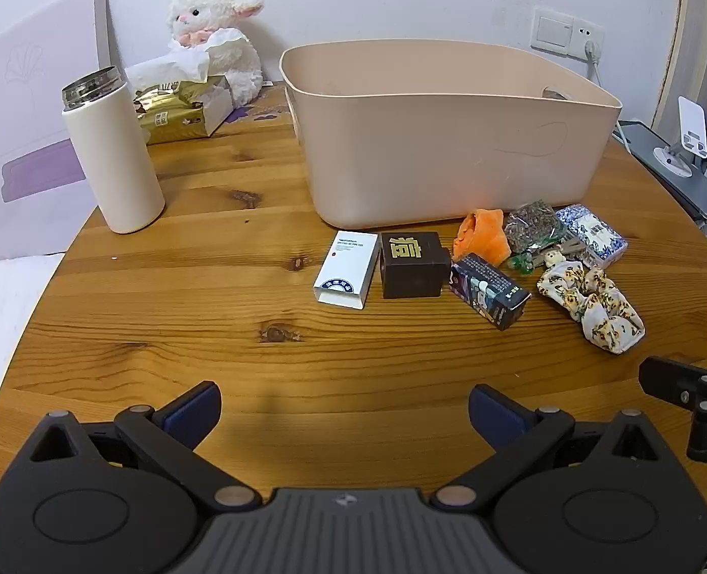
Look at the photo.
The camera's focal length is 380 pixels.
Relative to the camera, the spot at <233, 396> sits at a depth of 208 millimetres.
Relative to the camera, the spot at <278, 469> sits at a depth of 179 millimetres.
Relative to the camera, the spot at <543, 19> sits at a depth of 514 millimetres.
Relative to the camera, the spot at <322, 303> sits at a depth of 255 millimetres.
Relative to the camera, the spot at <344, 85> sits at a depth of 376 millimetres.
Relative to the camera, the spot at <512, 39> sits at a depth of 558 millimetres.
